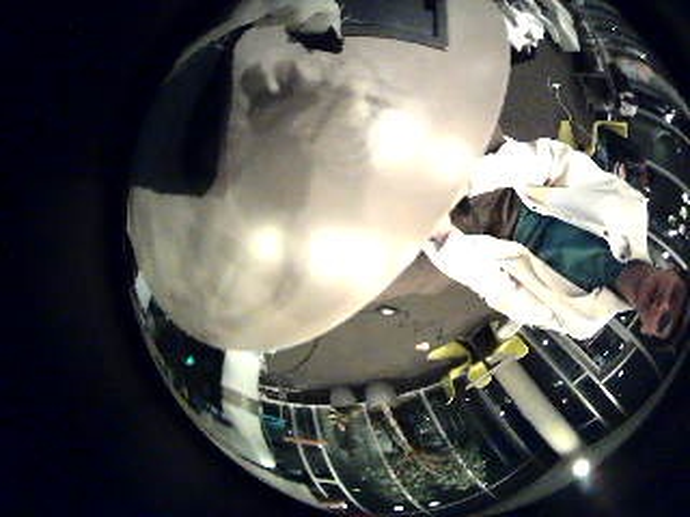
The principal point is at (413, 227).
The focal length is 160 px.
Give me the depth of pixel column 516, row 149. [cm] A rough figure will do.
34 centimeters.
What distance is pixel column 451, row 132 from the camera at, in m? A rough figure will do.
0.13 meters.
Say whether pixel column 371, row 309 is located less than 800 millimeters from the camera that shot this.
No.
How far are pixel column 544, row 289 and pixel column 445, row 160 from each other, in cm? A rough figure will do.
44 centimeters.
